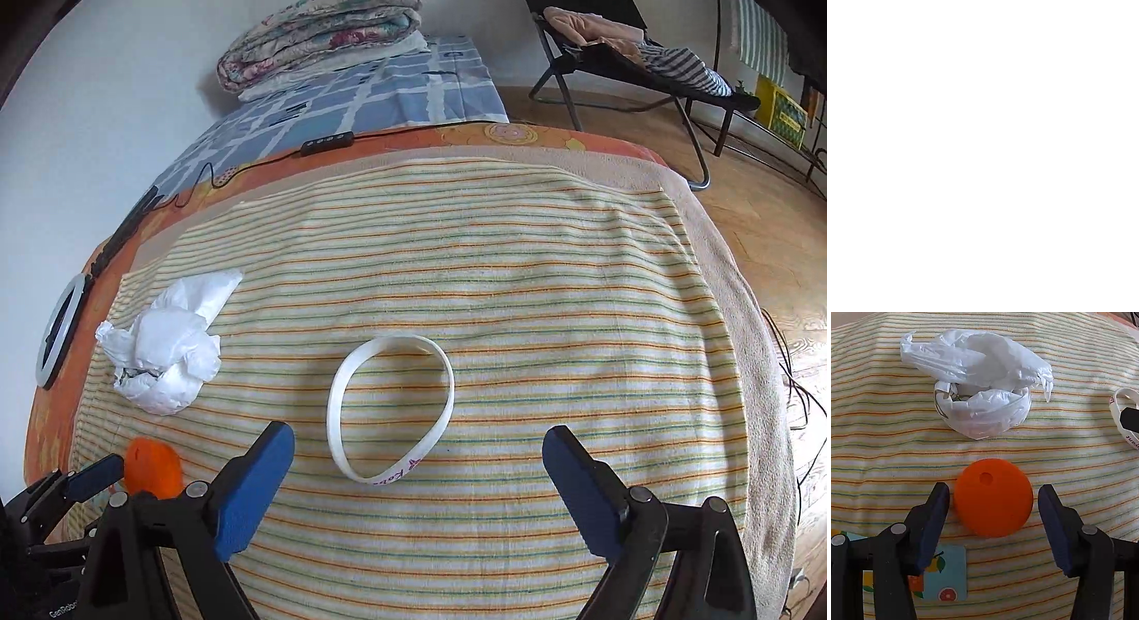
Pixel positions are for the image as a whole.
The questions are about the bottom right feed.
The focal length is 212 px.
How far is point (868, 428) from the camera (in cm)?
13.9
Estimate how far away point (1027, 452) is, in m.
0.153
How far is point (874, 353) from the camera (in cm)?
16.9
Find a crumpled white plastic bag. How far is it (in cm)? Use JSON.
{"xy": [981, 386], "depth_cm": 12.2}
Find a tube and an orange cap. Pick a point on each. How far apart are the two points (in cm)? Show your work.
Tube: pixel (943, 575), depth ≈ 10.2 cm
Orange cap: pixel (993, 498), depth ≈ 10.9 cm
Difference in the image plane ≈ 5.7 cm
Depth difference = 10.9 - 10.2 = 0.7 cm
Straight-line distance = sqrt(difference in the image plane^2 + depth difference^2) = sqrt(5.7^2 + 0.7^2) = 5.7 cm
